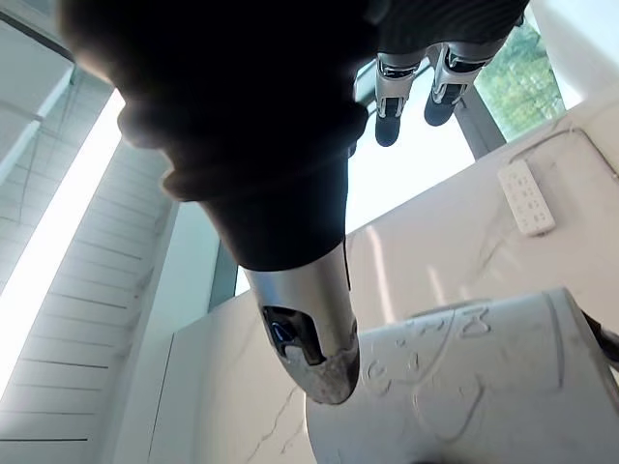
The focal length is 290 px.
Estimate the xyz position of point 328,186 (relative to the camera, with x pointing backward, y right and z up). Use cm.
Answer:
(-6.1, 0.5, 1.2)

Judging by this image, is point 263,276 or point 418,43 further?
point 418,43

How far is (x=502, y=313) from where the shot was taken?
0.106 metres

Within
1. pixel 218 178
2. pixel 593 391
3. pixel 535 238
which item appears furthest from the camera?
pixel 535 238

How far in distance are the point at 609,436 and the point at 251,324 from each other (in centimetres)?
154.6

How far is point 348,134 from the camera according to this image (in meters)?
0.057

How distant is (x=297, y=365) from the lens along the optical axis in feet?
0.259

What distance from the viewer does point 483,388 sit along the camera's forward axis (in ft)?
0.311

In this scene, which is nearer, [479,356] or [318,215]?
[318,215]

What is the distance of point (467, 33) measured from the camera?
3.34 inches

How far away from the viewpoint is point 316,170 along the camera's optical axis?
0.183 ft

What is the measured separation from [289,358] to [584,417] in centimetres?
8.4

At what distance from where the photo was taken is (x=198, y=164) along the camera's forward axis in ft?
0.170

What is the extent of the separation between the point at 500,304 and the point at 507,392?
3.2 centimetres

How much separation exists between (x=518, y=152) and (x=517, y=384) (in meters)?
0.893

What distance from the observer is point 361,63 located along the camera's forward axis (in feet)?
0.199

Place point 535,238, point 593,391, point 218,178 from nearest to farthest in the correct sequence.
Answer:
point 218,178 < point 593,391 < point 535,238

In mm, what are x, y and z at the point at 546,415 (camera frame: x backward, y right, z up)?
(-84, 71, -50)

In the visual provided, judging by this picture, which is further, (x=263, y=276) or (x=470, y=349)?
(x=470, y=349)

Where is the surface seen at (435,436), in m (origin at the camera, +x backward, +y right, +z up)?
(-0.096, 0.044, -0.063)

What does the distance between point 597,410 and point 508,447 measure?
0.086 ft

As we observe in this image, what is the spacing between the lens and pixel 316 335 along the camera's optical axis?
0.075 metres
